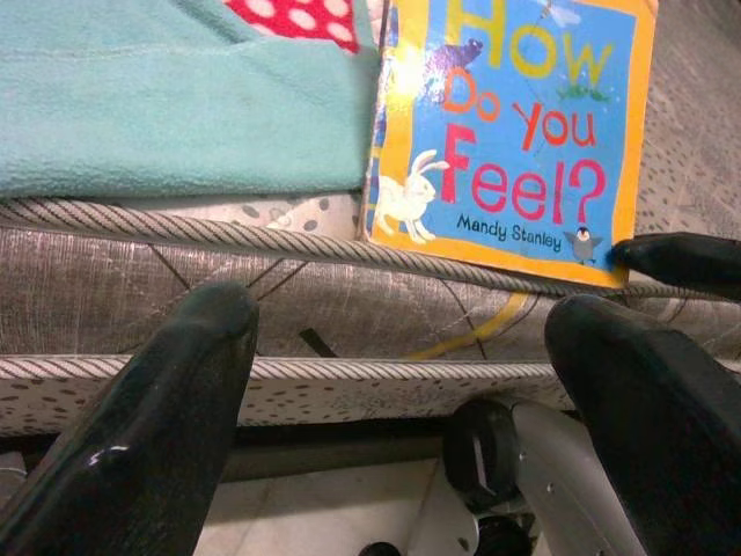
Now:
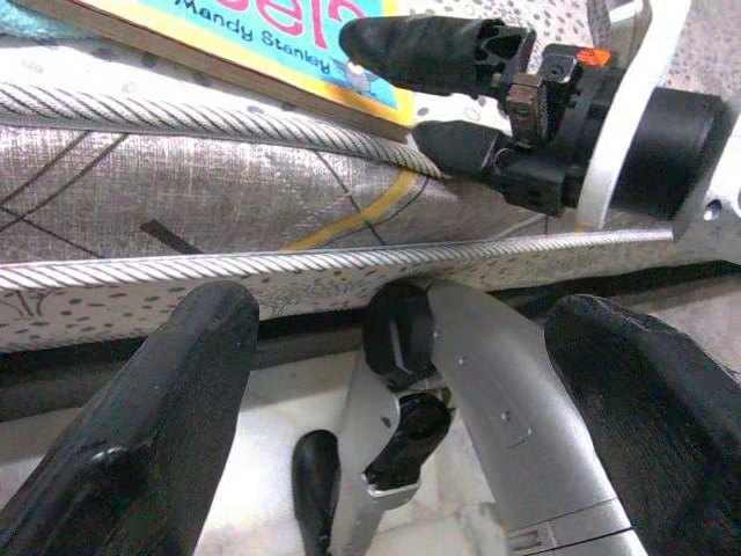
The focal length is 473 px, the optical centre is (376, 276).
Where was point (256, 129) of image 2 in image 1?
[399, 261]
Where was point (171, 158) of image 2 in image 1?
[336, 280]
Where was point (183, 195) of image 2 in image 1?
[338, 310]
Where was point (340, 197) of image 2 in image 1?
[460, 317]
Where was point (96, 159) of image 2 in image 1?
[284, 279]
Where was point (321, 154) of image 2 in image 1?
[445, 282]
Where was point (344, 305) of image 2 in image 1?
[427, 413]
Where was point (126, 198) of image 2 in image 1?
[297, 310]
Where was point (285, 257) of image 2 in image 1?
[402, 365]
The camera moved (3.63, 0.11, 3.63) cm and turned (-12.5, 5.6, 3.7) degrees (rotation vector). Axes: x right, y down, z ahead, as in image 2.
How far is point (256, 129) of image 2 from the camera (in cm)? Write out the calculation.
In image 1: (399, 261)
Lens distortion: small
Without the rotation = (399, 261) rotated by (12.5, -5.6, -3.7) degrees = (348, 155)
Parallax in x = 348 - 256 = 92 px
Pixels from centre = 348 - 376 = -28 px
Depth = (focal length * move right - pixels from centre * move ahead) / parallax = (473 * 3.63 - (-28) * 3.63) / 92 = (1716.99 - (-101.64)) / 92 = 1818.63 / 92 = 19.8 cm
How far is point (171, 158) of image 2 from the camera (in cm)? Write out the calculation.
In image 1: (336, 280)
Lens distortion: small
Without the rotation = (336, 280) rotated by (12.5, -5.6, -3.7) degrees = (284, 179)
Parallax in x = 284 - 171 = 113 px
Pixels from centre = 284 - 376 = -92 px
Depth = (focal length * move right - pixels from centre * move ahead) / parallax = (473 * 3.63 - (-92) * 3.63) / 113 = (1716.99 - (-333.96)) / 113 = 2050.95 / 113 = 18.1 cm
